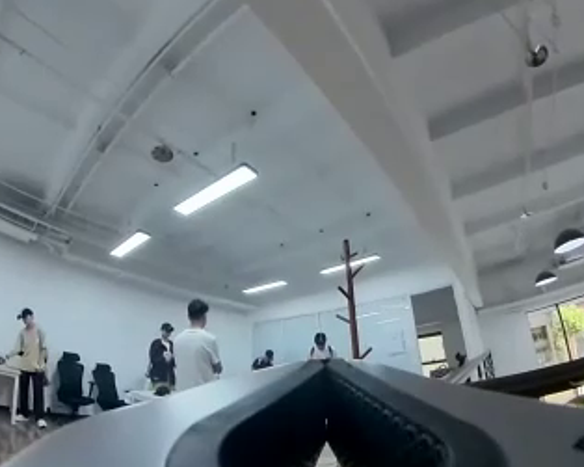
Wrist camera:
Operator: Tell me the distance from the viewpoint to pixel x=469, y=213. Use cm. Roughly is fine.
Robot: About 469 centimetres.
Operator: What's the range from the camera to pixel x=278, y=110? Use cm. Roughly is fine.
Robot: I'd estimate 298 centimetres.
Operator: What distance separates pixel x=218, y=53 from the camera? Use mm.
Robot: About 2309 millimetres from the camera.
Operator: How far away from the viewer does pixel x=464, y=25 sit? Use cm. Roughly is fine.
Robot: 182 centimetres.
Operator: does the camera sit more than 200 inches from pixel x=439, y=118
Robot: no
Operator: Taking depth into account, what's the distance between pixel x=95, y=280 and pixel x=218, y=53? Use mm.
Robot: approx 4708 millimetres
